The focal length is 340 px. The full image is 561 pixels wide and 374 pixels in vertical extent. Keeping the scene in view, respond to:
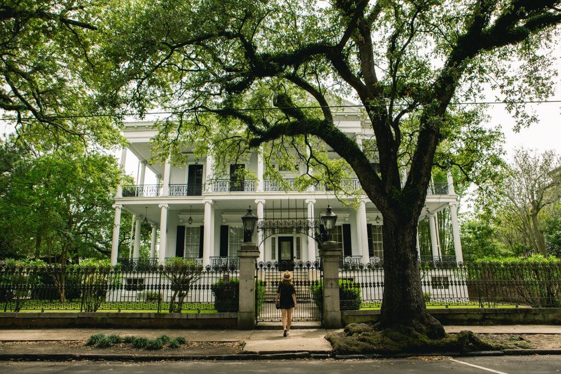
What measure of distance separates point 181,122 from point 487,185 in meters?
9.06

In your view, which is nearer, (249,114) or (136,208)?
(249,114)

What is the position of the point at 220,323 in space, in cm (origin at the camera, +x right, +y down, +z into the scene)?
(-162, 368, 909)

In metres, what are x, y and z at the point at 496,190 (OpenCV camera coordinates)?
(6.32, 0.11, 9.89)

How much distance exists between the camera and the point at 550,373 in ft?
16.7

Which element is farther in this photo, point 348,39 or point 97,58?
point 97,58

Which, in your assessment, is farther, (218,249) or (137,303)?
(218,249)

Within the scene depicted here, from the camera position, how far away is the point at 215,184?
1798 cm

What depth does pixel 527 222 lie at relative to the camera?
1997cm

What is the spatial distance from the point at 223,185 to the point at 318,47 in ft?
34.5

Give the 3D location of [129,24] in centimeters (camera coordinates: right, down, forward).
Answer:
(-378, -406, 844)

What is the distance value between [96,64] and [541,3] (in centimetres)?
1225

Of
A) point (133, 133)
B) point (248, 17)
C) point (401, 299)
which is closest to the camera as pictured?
point (401, 299)

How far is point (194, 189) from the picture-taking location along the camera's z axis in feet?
63.8

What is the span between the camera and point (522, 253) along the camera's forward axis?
24.3m

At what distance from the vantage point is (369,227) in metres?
19.6

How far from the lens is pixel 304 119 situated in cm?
924

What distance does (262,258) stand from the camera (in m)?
18.4

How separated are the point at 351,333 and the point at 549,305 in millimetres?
6560

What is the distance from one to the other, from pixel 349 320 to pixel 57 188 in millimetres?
15126

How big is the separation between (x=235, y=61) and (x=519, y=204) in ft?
62.4

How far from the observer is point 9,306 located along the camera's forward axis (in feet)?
31.5

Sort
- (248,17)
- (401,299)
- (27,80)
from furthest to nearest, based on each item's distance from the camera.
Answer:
(27,80), (248,17), (401,299)
